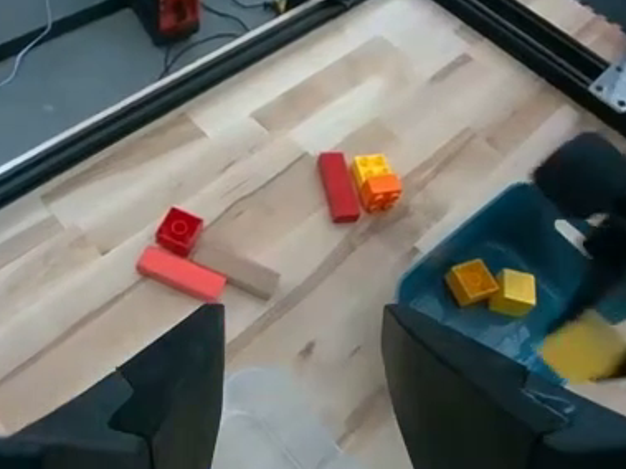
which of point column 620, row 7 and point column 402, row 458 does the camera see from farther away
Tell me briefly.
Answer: Point column 620, row 7 is the farther one.
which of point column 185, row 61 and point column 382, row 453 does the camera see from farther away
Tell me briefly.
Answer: Point column 185, row 61 is the farther one.
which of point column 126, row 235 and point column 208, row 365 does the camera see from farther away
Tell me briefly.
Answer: Point column 126, row 235 is the farther one.
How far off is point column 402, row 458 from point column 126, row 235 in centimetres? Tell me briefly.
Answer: Close to 30.0 centimetres.
